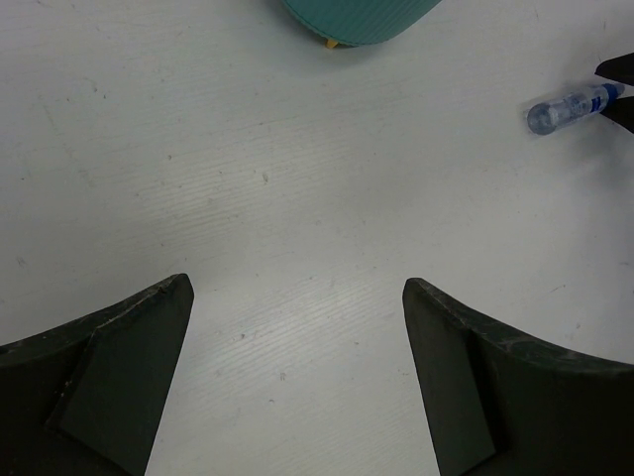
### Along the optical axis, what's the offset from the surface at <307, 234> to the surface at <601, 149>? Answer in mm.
126 millimeters

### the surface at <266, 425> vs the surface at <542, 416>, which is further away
the surface at <266, 425>

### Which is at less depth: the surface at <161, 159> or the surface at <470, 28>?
the surface at <161, 159>

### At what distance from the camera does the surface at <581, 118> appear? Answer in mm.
399 millimeters

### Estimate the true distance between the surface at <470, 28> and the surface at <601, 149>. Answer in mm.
211 millimeters

